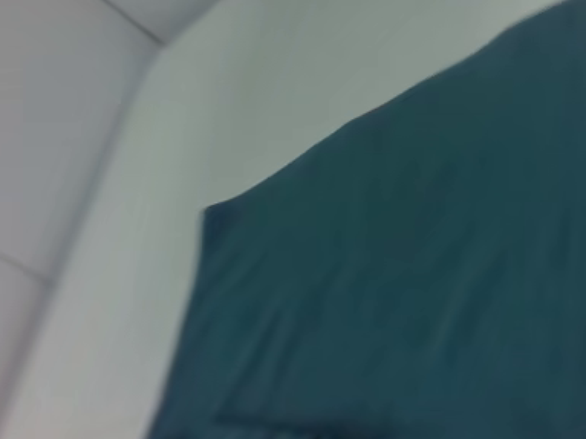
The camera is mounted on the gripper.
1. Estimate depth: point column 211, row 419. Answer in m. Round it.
about 0.61 meters
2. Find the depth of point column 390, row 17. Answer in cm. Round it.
about 73 centimeters
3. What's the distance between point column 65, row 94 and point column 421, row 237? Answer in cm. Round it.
about 74 centimeters
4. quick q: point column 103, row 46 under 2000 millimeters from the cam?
yes
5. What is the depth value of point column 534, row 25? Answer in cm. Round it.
about 56 centimeters
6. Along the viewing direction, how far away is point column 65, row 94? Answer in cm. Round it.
about 115 centimeters
